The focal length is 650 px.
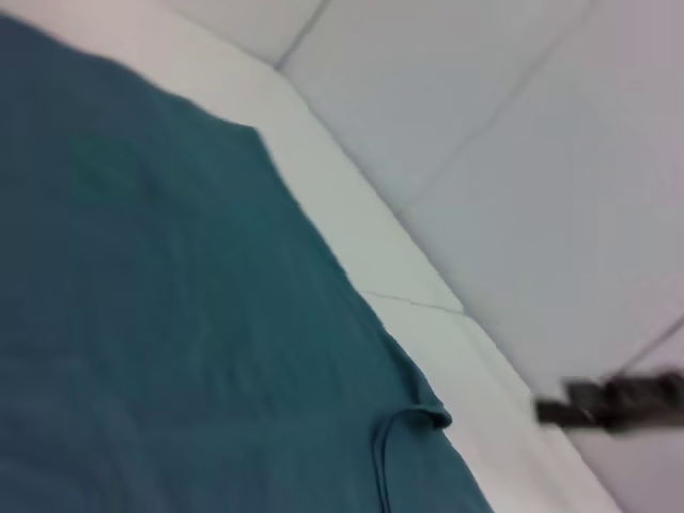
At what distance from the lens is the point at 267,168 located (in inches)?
29.12

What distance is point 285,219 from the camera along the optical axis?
67.5cm

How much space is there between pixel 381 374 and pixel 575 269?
16.31 inches

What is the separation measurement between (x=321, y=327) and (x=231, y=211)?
0.457 feet

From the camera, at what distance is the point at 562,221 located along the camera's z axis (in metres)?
0.882

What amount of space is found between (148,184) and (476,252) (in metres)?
0.560

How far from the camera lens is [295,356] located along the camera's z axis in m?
0.490

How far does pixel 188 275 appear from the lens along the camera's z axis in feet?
1.531

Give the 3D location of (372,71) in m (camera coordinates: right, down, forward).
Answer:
(0.062, -0.314, 1.080)

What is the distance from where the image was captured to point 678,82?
0.811m

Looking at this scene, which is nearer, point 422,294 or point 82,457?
point 82,457

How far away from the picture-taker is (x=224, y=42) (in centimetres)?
105.6

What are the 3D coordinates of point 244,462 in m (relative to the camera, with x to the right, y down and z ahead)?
(-0.051, 0.113, 0.367)

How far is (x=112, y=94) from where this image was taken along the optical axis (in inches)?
23.47

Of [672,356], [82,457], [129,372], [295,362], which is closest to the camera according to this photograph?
[82,457]

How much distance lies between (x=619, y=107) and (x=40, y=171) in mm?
713

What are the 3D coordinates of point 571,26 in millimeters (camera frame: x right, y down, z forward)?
(322, -321, 897)

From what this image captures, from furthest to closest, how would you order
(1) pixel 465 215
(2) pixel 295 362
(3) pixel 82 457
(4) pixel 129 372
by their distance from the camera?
(1) pixel 465 215, (2) pixel 295 362, (4) pixel 129 372, (3) pixel 82 457

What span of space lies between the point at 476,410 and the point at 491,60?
53.8 cm

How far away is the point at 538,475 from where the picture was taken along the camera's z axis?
67.7cm

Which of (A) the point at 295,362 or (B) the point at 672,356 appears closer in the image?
(A) the point at 295,362

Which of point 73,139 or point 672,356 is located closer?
point 73,139

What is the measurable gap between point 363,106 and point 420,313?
0.447 meters
